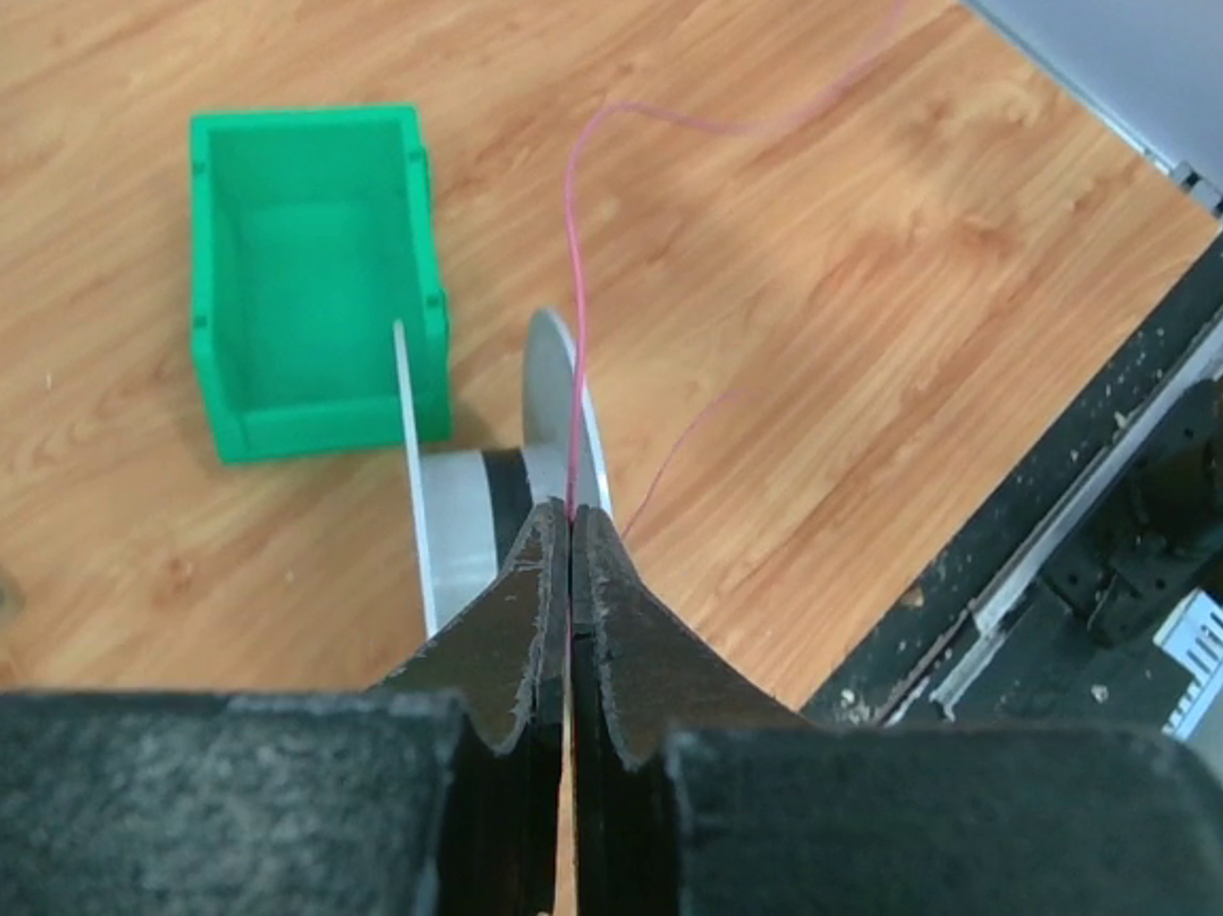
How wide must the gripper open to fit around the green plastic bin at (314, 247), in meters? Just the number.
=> 0.119
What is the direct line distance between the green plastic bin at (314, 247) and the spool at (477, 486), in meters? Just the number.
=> 0.250
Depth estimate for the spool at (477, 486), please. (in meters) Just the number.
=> 0.371
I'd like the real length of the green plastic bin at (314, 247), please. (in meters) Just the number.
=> 0.184
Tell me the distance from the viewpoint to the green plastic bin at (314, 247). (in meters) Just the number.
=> 0.550
